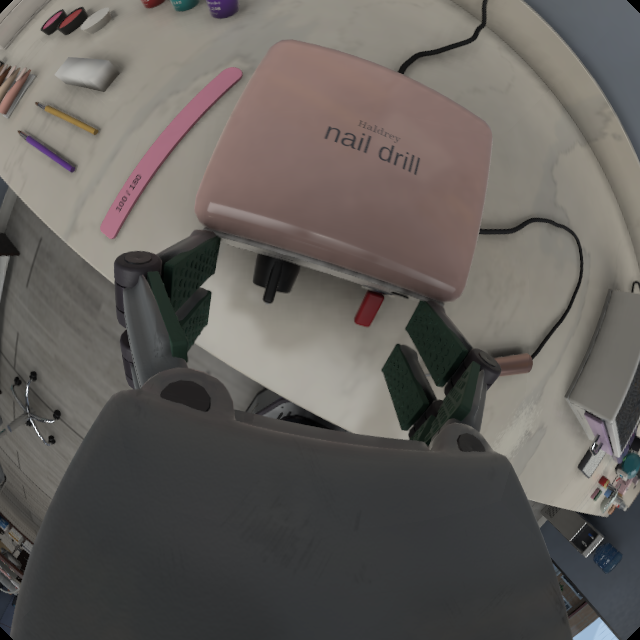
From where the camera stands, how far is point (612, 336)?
220 millimetres

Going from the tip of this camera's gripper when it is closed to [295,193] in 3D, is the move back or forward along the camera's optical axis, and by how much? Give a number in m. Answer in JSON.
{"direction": "back", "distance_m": 0.029}

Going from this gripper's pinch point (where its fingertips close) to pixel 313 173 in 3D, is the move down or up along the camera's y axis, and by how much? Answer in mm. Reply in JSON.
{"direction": "up", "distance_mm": 58}

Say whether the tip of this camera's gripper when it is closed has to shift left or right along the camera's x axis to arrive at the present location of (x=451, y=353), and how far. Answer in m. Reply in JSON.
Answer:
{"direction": "right", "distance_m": 0.056}

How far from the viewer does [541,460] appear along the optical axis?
0.287 metres

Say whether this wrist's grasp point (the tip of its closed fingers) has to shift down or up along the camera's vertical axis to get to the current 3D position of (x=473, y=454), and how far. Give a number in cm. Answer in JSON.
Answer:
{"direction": "down", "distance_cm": 3.0}

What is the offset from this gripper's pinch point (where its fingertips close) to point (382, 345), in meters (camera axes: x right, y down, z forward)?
(0.054, 0.023, 0.079)

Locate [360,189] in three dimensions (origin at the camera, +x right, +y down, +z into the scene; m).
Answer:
(0.017, -0.055, 0.103)

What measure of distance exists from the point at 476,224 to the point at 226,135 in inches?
4.95

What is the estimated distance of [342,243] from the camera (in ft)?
0.351

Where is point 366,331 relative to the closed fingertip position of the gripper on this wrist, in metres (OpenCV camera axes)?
(0.040, 0.011, 0.075)

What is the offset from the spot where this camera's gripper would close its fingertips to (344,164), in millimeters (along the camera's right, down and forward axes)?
(15, -63, -29)

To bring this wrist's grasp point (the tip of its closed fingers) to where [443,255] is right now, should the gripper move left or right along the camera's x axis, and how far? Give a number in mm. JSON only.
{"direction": "right", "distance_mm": 61}

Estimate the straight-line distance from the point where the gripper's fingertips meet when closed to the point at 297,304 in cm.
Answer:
6.6

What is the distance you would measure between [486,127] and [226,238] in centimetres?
15.4

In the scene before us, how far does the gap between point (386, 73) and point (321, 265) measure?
0.109 m

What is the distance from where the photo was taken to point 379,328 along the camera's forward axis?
20.5 cm

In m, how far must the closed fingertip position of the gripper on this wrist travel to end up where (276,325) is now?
0.071

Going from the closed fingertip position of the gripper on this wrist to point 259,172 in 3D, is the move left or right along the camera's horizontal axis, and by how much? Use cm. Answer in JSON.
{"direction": "left", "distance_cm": 2.1}

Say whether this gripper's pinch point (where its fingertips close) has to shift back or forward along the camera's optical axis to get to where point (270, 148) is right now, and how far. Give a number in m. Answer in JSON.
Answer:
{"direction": "back", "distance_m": 0.034}
